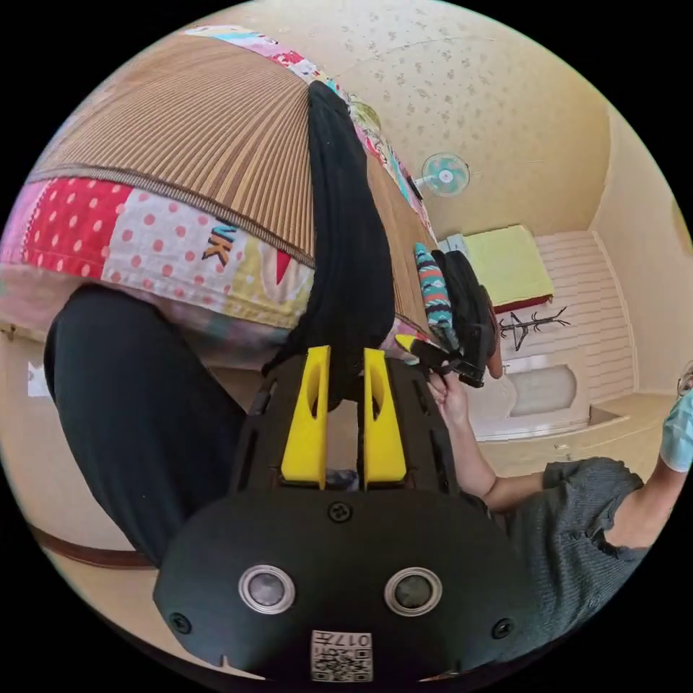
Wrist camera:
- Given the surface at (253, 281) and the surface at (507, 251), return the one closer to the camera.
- the surface at (253, 281)
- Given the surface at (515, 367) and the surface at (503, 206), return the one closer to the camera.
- the surface at (503, 206)
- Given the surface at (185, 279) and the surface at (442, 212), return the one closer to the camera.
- the surface at (185, 279)
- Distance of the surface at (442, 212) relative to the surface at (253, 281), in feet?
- about 9 feet
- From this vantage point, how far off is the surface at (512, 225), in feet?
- about 6 feet
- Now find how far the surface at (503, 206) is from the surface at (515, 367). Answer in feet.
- about 7 feet
